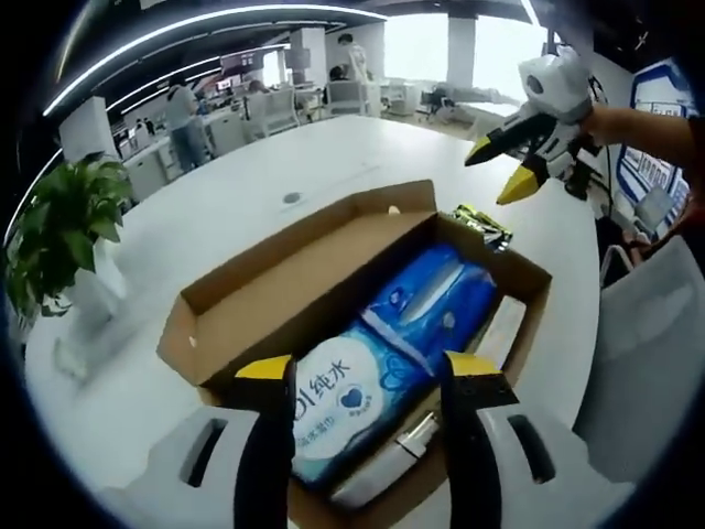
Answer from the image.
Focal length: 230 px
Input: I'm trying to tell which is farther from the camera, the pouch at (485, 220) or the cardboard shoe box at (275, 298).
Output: The pouch
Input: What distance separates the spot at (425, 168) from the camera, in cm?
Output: 54.3cm
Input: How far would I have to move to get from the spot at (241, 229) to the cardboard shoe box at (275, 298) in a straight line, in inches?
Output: 9.9in
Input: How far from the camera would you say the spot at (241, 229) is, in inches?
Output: 15.4in
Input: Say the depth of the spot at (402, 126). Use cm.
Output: 86.2cm
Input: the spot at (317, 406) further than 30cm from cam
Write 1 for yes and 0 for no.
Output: 0
